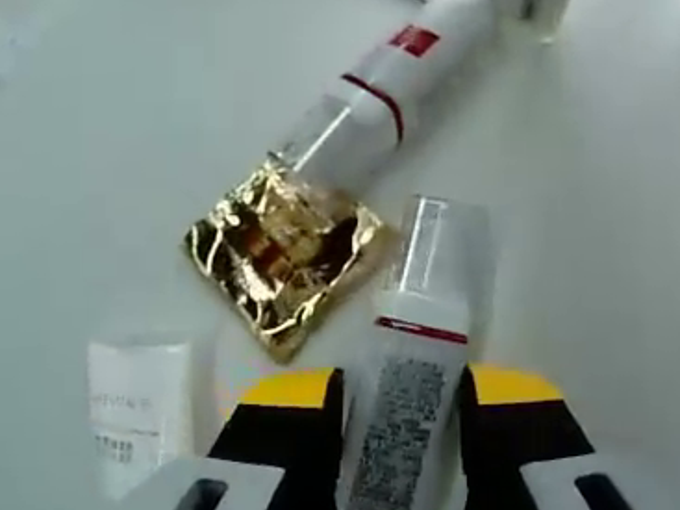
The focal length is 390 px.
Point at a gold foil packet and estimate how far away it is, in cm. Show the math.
Position in the image: (284, 256)
Edges: (231, 302), (340, 193)
Size in pixels = sqrt((340 - 231)^2 + (302 - 193)^2) = 154 px
Actual size ≈ 5.8 cm
Distance from the camera = focal length * actual size / size in pixels = 390 * 5.8 / 154 = 14.7 cm
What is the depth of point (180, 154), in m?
0.160
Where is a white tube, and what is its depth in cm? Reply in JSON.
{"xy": [373, 101], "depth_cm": 13.2}
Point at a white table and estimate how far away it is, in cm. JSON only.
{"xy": [89, 115], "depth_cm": 17.3}
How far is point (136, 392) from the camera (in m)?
0.108
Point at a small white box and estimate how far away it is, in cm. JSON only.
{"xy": [134, 403], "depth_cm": 10.5}
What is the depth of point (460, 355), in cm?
10.0
